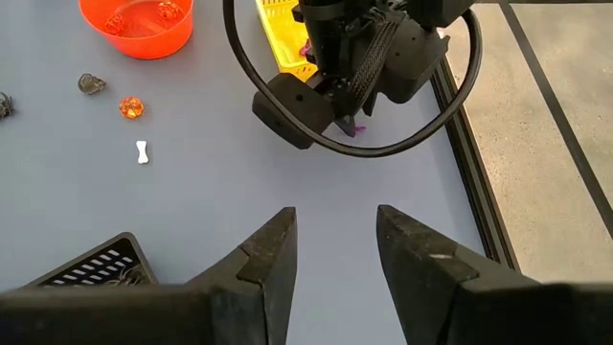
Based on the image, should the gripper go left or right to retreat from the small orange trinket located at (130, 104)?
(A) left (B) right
(B) right
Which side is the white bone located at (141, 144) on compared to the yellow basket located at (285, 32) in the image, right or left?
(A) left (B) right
(A) left
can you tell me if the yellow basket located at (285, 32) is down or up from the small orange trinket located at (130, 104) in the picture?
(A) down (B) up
(B) up
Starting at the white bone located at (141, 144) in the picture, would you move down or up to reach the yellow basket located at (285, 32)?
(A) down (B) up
(B) up
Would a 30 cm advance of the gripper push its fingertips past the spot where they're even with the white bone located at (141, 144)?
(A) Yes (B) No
(A) Yes
